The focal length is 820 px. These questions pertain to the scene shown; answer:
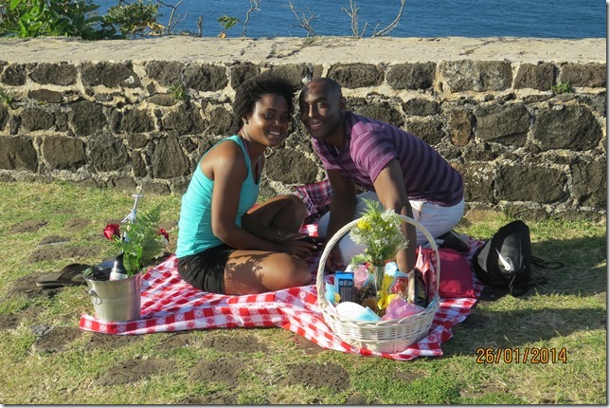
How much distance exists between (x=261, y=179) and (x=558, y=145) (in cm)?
208

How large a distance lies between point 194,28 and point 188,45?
31.5 ft

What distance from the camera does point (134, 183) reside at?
6.28 m

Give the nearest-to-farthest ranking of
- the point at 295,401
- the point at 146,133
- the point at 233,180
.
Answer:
1. the point at 295,401
2. the point at 233,180
3. the point at 146,133

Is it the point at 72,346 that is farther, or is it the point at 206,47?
the point at 206,47

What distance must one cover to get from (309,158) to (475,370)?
8.66ft

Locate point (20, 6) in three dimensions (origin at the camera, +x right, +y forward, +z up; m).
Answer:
(-2.79, 8.00, 1.94)

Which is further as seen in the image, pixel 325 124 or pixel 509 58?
pixel 509 58

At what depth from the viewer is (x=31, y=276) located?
478 cm

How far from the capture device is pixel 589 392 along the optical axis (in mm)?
3283

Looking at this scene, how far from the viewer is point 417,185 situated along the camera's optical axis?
4.66 m

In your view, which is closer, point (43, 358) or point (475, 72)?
point (43, 358)

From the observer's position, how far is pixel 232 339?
393 cm

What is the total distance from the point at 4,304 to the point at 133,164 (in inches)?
80.2

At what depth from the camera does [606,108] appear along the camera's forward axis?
5129 mm

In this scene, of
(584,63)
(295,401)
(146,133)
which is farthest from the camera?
(146,133)

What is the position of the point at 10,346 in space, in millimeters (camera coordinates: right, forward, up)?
(-1408, 3902, -682)

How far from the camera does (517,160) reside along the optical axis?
539 cm

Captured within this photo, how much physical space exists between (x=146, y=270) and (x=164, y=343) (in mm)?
1055

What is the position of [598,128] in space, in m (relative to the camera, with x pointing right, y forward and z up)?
(1.86, 5.18, 0.48)

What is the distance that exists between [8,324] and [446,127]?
300cm

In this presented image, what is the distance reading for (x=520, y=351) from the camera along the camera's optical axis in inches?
144

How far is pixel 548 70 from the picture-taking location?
516 centimetres
